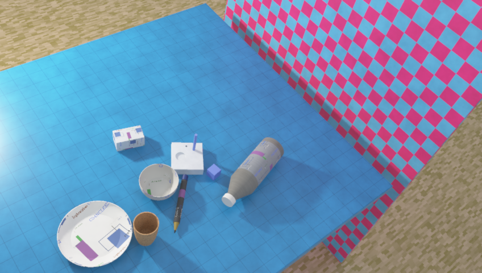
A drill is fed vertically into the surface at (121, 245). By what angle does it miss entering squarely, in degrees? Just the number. 28
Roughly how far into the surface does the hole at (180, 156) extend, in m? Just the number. 0.004
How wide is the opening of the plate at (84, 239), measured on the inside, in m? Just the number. 0.147
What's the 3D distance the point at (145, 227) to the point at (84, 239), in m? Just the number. 0.126
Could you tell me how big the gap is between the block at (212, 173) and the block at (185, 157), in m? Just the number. 0.008
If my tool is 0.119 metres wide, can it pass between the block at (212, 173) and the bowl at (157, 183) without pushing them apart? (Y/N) N
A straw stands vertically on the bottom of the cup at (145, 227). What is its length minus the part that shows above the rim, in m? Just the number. 0.062
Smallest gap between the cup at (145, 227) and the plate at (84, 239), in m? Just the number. 0.007
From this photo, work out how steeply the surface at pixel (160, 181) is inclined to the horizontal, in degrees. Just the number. 0
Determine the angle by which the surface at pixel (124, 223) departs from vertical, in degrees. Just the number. 60
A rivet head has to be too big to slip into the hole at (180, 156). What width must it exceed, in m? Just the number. 0.024
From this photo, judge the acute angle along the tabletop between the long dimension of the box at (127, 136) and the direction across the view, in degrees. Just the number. 23
